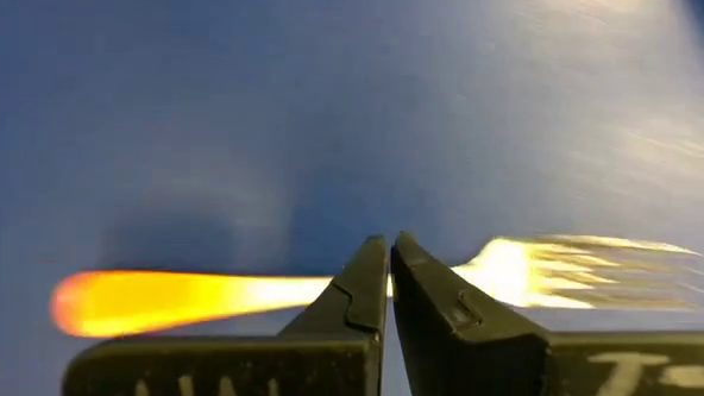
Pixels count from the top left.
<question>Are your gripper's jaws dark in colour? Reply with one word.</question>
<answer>Yes</answer>
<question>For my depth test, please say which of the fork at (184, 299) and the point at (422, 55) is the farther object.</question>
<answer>the point at (422, 55)</answer>
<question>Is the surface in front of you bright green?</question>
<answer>No, it's blue.</answer>
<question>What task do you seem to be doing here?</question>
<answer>I seem to be picking up or putting down a fork.</answer>
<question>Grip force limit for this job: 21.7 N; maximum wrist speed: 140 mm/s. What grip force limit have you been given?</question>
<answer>21.7 N</answer>
